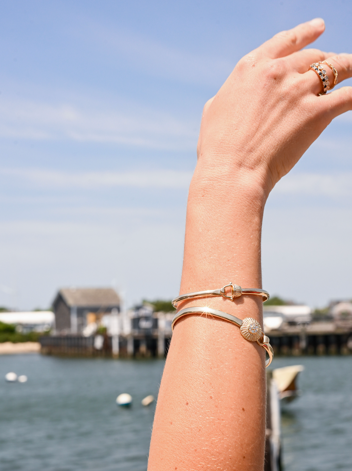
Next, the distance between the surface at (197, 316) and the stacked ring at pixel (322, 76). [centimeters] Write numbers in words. nineteen centimetres
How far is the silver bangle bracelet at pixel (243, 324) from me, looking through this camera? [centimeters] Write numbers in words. fifty-one centimetres
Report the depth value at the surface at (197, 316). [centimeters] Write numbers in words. fifty-one centimetres
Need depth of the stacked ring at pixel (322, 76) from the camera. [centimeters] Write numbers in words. fifty-five centimetres
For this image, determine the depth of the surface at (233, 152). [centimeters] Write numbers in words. fifty-three centimetres
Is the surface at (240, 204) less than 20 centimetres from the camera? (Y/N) N
